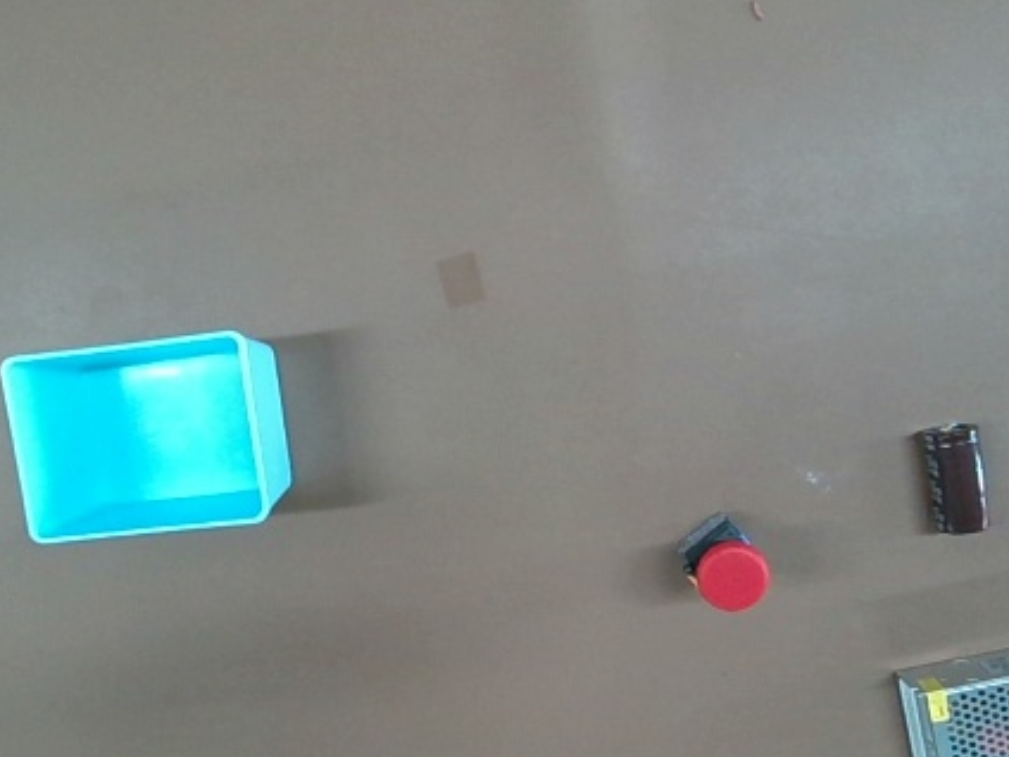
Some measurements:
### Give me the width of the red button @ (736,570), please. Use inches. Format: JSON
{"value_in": 1.6}

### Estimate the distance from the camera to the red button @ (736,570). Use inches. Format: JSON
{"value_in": 19.5}

